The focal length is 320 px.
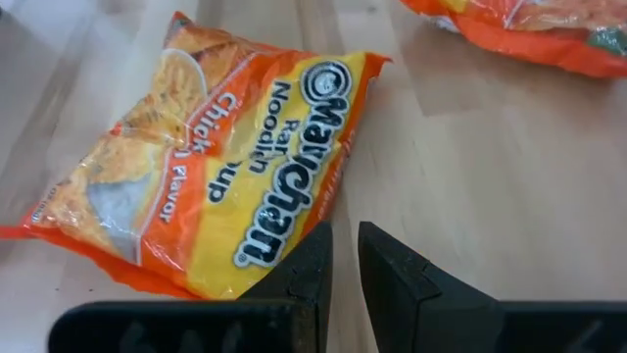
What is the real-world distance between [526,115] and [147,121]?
6.78 inches

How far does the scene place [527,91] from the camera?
0.153 m

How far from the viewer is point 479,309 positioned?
4.0cm

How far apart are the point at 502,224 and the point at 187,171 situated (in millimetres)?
124

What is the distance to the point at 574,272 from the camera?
11.1cm

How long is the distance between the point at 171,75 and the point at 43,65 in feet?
0.496

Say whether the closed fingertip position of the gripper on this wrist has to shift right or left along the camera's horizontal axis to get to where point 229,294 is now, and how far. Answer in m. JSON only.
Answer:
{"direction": "left", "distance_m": 0.037}

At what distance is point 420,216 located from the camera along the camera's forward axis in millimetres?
129

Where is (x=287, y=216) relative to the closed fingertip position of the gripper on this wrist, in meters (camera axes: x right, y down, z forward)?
(-0.020, -0.006, 0.001)

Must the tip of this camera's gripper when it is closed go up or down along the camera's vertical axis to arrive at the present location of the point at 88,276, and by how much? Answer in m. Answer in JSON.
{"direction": "down", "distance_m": 0.023}

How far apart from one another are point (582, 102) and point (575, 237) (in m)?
0.070

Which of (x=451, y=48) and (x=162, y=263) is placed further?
(x=451, y=48)

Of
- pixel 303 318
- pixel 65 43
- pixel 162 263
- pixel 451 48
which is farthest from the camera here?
pixel 65 43

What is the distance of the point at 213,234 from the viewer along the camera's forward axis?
0.347ft

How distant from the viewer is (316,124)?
13.0 centimetres

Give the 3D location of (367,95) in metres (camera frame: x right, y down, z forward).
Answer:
(0.027, -0.044, 0.166)

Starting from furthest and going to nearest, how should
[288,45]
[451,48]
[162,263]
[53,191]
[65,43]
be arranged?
[65,43]
[288,45]
[451,48]
[53,191]
[162,263]

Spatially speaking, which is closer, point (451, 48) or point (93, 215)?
point (93, 215)

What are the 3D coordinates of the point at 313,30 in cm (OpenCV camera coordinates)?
(-0.2, -9.3, 19.9)

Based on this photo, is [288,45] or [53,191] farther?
[288,45]

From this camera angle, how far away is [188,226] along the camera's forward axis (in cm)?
10.8

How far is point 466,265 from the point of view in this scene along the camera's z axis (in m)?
0.117

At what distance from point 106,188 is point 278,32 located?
0.457ft

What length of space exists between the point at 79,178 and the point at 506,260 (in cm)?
16.9

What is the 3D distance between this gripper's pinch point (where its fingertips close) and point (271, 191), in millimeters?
30

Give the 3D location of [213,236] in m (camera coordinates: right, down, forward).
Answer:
(-0.034, 0.019, 0.105)

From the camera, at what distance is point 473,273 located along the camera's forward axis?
116 millimetres
